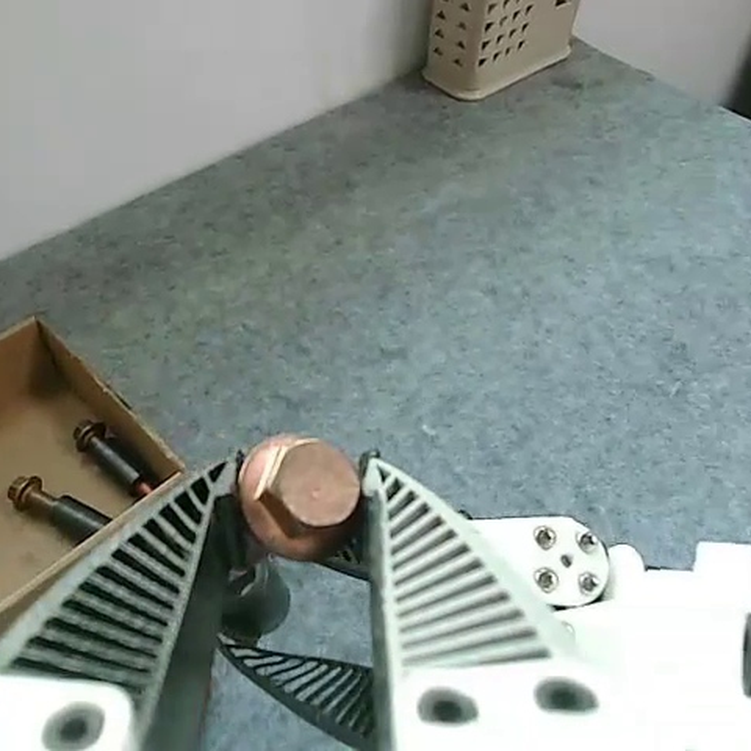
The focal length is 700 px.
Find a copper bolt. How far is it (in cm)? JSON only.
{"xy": [301, 488], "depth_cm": 11.5}
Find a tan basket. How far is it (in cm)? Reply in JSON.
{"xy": [488, 46], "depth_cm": 61.6}
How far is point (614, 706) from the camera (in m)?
0.072
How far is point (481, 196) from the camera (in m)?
0.569
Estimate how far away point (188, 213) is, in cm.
56.6
